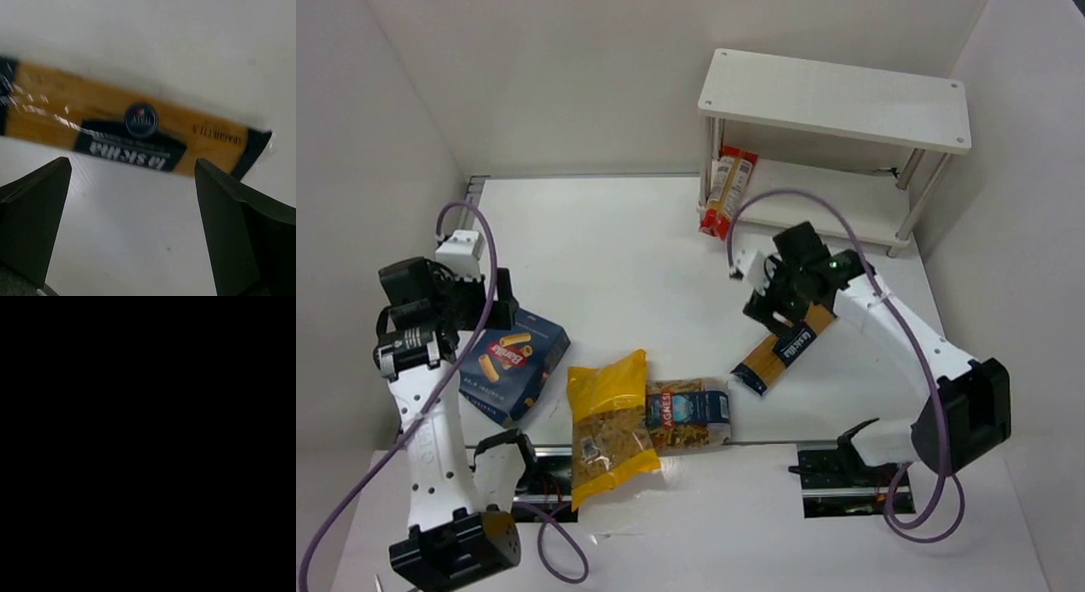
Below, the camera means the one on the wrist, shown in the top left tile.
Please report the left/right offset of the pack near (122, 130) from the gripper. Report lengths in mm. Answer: Left by 12 millimetres.
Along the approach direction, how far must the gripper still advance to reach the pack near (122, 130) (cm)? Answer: 7.3 centimetres.
